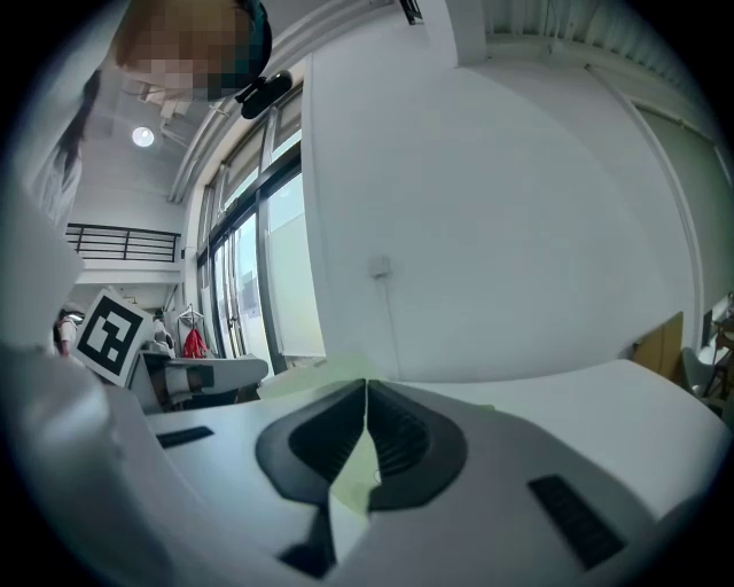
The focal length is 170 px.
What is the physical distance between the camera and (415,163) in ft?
2.148

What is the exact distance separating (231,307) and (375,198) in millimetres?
2360

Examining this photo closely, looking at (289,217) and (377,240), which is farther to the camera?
(289,217)

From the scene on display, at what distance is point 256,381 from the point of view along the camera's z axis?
6.27 inches

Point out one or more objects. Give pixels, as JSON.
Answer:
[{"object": "counter", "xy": [626, 400]}]

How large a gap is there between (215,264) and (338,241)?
289.1 centimetres

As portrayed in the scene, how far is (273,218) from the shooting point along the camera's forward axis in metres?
1.606

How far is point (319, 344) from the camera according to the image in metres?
1.314

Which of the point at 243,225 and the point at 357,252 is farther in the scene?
the point at 243,225

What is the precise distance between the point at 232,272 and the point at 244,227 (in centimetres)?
62.2

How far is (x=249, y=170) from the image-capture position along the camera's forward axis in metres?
2.009

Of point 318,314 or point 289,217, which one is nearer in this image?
point 318,314

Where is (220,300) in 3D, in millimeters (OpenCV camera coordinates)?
(-2352, 143, 2167)

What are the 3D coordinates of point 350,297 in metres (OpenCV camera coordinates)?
(-0.102, 0.027, 0.801)

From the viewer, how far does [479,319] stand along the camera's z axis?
56.5 centimetres

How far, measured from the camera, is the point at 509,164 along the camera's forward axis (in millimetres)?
487

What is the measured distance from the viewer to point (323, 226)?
86.6cm

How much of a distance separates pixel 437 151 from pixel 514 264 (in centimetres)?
57.4
